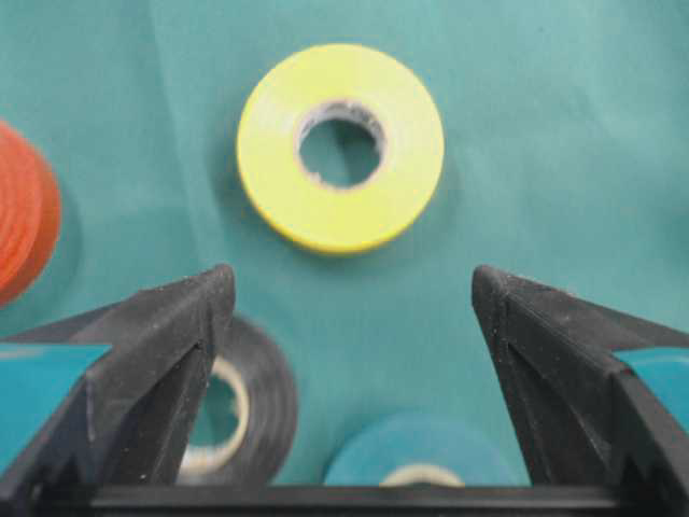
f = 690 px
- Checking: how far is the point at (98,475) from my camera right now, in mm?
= 97
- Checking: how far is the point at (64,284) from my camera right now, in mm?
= 255
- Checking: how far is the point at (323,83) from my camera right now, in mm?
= 249
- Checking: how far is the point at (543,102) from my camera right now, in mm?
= 272
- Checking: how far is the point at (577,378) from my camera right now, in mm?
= 106
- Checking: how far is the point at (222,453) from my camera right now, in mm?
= 231
